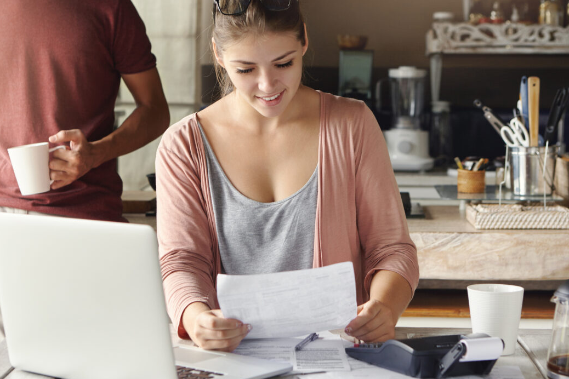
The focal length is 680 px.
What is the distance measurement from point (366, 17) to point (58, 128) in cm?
228

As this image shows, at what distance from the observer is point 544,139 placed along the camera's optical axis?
2424mm

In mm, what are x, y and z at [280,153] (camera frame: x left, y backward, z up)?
(8, -1398, 74)

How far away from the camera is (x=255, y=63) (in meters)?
1.24

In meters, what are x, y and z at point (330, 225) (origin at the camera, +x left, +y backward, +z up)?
(-0.09, -1.34, -0.07)

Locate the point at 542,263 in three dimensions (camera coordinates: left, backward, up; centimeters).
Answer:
(-72, -192, -21)

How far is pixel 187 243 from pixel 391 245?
1.28 ft

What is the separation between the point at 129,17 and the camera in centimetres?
175

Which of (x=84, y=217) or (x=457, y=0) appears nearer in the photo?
(x=84, y=217)

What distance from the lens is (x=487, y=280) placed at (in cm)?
204

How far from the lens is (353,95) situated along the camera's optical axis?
10.4 ft

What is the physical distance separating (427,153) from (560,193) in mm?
884

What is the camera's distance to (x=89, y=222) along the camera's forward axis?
86 centimetres

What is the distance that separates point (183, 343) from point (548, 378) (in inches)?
22.6

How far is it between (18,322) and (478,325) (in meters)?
0.72

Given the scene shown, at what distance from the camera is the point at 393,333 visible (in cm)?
116

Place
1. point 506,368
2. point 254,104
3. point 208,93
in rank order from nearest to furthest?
point 506,368
point 254,104
point 208,93

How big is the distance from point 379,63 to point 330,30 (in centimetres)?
31

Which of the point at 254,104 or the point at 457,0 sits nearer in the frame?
the point at 254,104

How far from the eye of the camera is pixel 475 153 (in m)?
3.44

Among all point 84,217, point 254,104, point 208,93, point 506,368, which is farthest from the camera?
point 208,93

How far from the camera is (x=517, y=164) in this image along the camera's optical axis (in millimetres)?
2107

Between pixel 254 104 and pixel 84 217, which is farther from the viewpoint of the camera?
pixel 84 217
